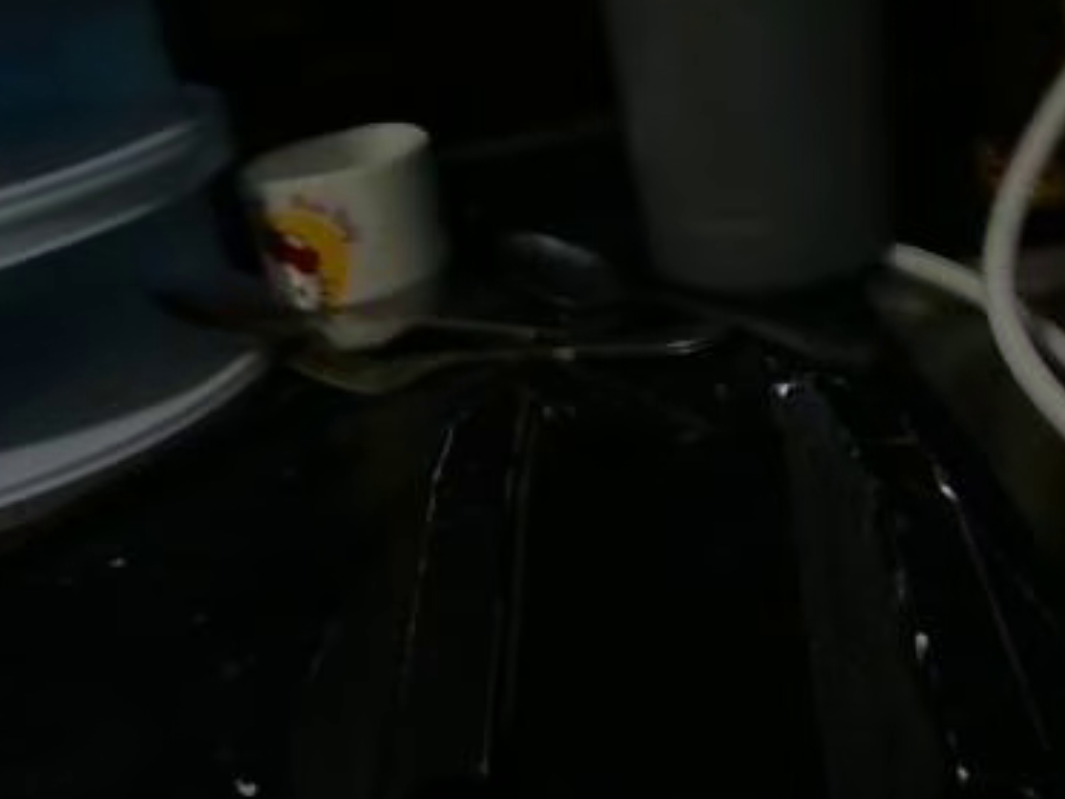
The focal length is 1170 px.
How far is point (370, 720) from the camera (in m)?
0.065
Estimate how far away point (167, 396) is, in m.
0.450
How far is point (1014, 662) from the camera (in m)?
0.067
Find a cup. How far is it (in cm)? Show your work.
Position in the image: (342, 204)
Endpoints: (264, 261), (439, 217)
Size in pixels = √((439 - 264)² + (261 - 217)²) = 180 px
Physical size ≈ 7.6 cm
Depth = focal length · physical size / size in pixels = 1170 · 7.6 / 180 = 49.4 cm
